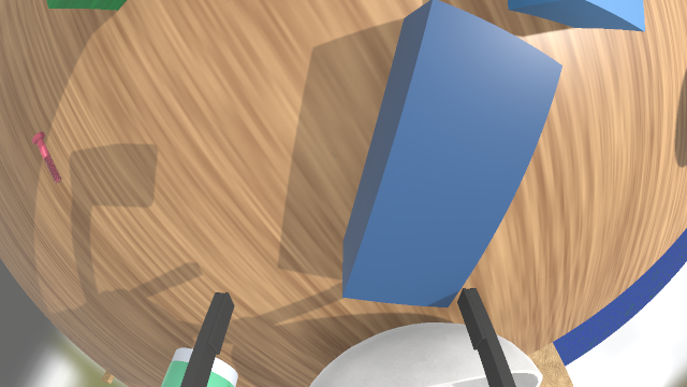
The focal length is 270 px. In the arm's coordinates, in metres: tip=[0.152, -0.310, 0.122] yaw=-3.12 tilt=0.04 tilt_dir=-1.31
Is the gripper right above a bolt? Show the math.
Bolt: at (46, 155)
Going straight down, the gripper lands at: (345, 248)
Gap right in the picture ≈ -0.193 m
Gap up in the picture ≈ 0.064 m
Picture right, in the arm's axes = (cos(yaw), sin(yaw)) = (cos(-3.12), sin(-3.12)) = (-1.000, -0.022)
Picture up, in the arm's axes = (-sin(yaw), cos(yaw)) = (0.022, -1.000)
Move = gap right * picture right + gap up * picture up = -0.193 * (-1.000, -0.022) + 0.064 * (0.022, -1.000) = (0.194, -0.060) m
Target = tip + move = (0.152, -0.310) + (0.194, -0.060) = (0.346, -0.370) m
Distance to move = sqrt(0.194^2 + (-0.060)^2) = 0.203 m
Lined up (within 0.02 m)? 0.203 >= 0.02, so no
